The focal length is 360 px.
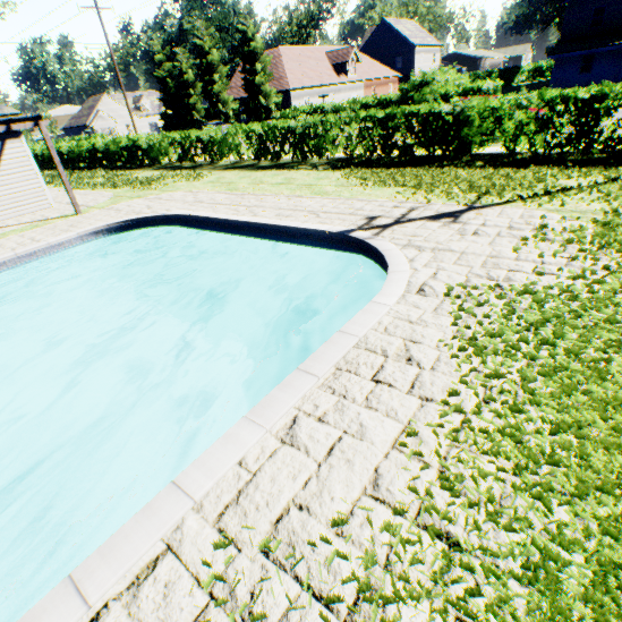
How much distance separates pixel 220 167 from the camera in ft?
63.1

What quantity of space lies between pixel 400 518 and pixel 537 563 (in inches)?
31.4

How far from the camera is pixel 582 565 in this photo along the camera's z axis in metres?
2.19

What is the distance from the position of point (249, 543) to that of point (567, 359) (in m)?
3.38

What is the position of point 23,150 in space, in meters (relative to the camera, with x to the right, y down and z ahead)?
(-11.22, -6.26, 13.64)

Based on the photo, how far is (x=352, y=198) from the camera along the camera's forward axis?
10218 mm

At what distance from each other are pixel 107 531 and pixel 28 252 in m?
8.08

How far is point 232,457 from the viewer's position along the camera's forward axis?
10.0 feet

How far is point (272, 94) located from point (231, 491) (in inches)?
1698

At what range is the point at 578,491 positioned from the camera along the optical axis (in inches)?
101

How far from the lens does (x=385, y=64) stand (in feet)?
197

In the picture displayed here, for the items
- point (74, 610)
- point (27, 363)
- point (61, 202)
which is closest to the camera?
point (74, 610)

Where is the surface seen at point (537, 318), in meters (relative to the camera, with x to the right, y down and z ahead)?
(2.65, 0.10, 4.41)

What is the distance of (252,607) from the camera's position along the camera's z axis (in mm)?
2140

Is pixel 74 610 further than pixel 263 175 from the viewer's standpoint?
No

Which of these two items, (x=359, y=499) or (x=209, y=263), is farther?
(x=209, y=263)

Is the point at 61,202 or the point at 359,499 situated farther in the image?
the point at 61,202

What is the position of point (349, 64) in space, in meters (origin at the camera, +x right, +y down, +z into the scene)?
(4.73, -31.13, 46.59)

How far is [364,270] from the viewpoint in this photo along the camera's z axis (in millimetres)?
7672

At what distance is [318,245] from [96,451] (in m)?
6.25

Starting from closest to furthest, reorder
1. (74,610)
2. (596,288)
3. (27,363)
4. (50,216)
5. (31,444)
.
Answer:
(74,610)
(596,288)
(31,444)
(27,363)
(50,216)

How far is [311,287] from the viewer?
361 inches

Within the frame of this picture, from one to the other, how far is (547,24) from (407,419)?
101 metres
